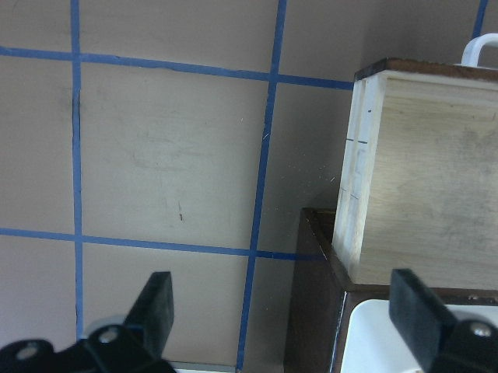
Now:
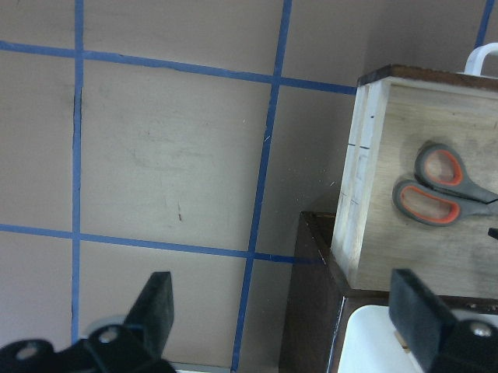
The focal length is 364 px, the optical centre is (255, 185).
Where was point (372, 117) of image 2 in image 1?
[369, 111]
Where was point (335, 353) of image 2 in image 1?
[338, 349]
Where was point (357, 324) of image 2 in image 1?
[360, 319]
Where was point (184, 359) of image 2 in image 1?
[188, 358]
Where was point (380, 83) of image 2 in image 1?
[377, 77]
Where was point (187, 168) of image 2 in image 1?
[187, 167]
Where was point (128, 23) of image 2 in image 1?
[123, 25]
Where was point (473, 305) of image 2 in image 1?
[476, 297]
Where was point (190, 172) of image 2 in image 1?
[190, 171]
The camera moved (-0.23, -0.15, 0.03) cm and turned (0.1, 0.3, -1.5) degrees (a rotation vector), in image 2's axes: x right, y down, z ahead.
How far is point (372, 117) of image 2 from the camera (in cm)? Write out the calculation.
Match in image 1: (369, 111)
Lens distortion: small
Without the rotation = (369, 111) rotated by (-0.1, -0.3, 1.5) degrees = (369, 115)
Shift in x = 369 - 372 = -3 px, too small to triangulate
Depth ≈ 30.0 cm
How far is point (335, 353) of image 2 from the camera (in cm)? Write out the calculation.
Match in image 1: (338, 349)
Lens distortion: small
Without the rotation = (338, 349) rotated by (-0.1, -0.3, 1.5) degrees = (332, 352)
Shift in x = 332 - 335 = -3 px, too small to triangulate
Depth ≈ 29.8 cm
